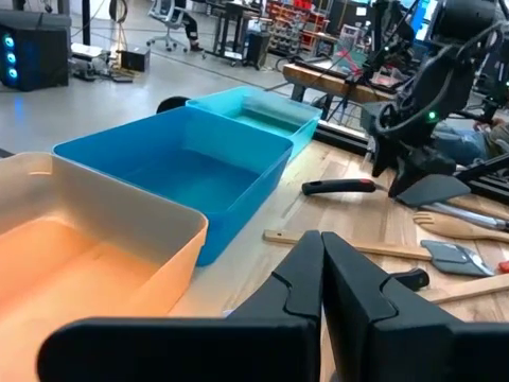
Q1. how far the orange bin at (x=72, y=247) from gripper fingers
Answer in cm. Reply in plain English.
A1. The straight-line distance between the gripper tips and the orange bin at (x=72, y=247) is 29 cm.

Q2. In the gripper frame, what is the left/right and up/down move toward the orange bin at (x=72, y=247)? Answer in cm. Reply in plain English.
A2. The in-plane displacement from the gripper axis to the orange bin at (x=72, y=247) amounts to 21 cm left and 9 cm down.

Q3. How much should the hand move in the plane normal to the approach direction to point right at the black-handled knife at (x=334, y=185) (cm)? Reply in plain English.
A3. The alignment correction needed for the black-handled knife at (x=334, y=185) in the gripper's own frame is 6 cm right and 11 cm down.

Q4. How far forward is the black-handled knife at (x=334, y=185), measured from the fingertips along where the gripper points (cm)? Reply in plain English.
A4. Moving straight along its axis, the tool tip reaches the level of the black-handled knife at (x=334, y=185) after 40 cm.

